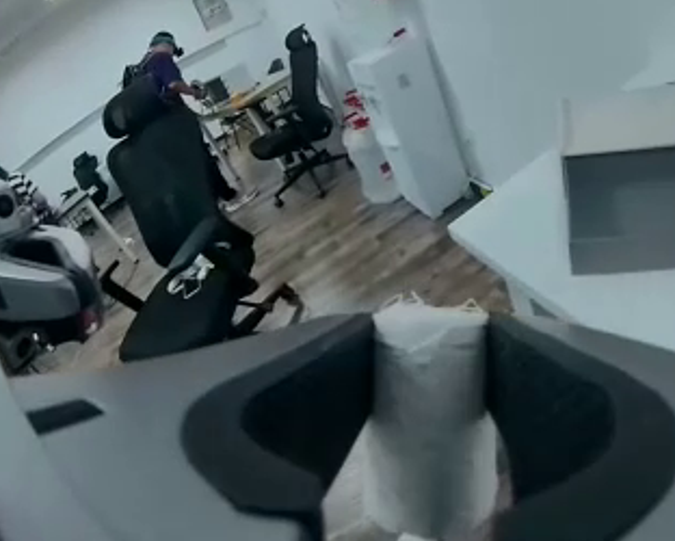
The distance from the camera to point (243, 206) exceeds that to point (438, 330) by 268.6cm.
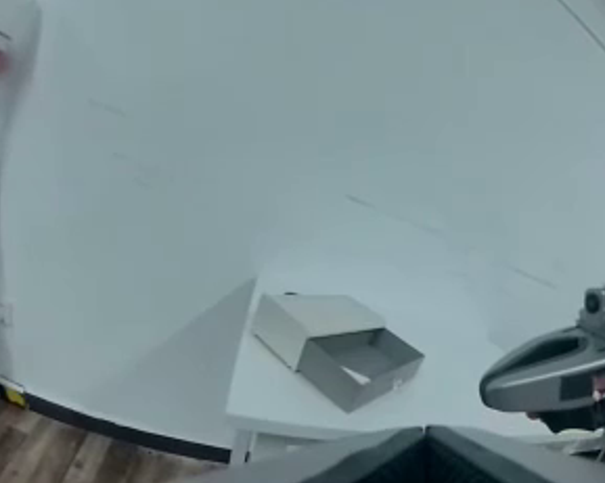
The distance from the camera to point (476, 153) exceeds that to point (547, 383) by 75.6cm.
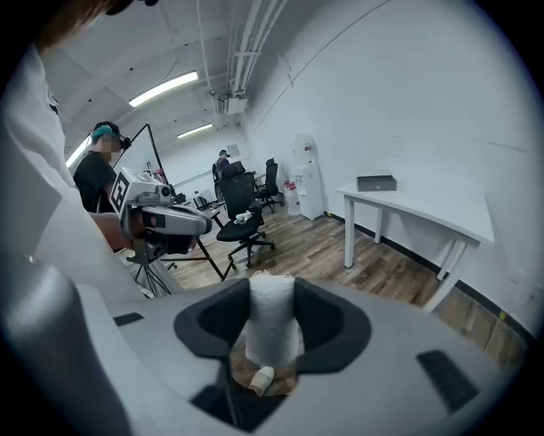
The distance from the camera to point (267, 113) exceeds that to point (337, 177) by 98.5cm.
